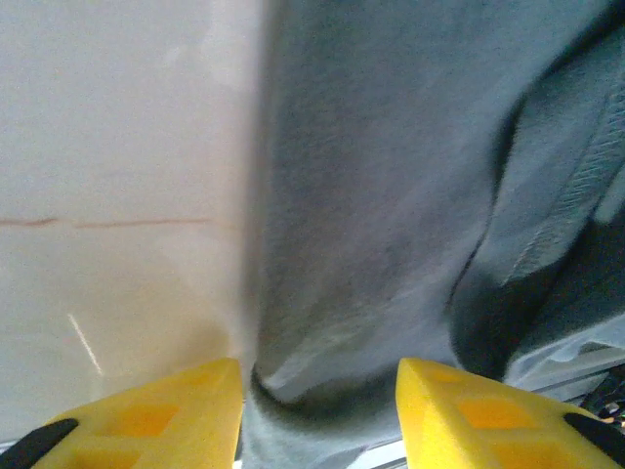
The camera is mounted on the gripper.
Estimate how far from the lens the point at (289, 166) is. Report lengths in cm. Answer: 7.1 centimetres.
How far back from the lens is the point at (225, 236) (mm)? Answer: 74 millimetres.
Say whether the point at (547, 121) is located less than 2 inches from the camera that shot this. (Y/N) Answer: N.
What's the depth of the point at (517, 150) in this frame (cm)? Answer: 9.4 centimetres.
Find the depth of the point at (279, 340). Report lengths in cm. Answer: 9.7 centimetres.
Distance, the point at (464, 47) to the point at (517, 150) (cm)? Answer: 3.3 centimetres.
